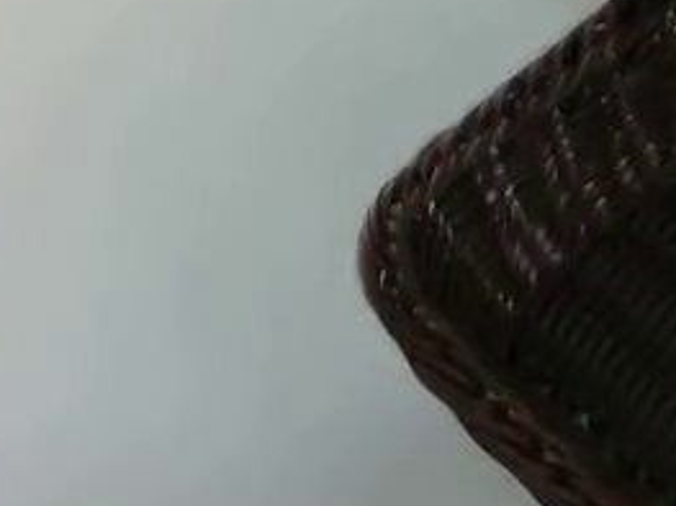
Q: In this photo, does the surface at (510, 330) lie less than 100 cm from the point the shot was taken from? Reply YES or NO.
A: YES
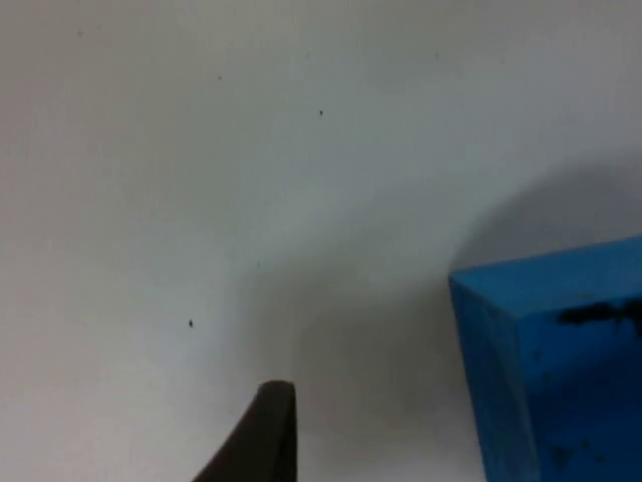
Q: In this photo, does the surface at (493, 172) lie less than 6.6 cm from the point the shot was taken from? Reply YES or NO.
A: NO
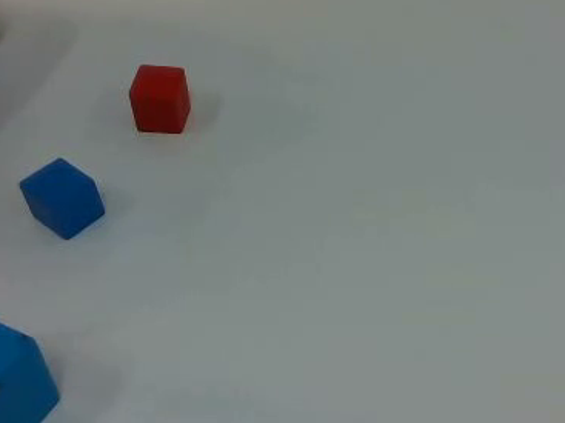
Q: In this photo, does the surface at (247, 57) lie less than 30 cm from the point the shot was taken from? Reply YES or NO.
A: NO
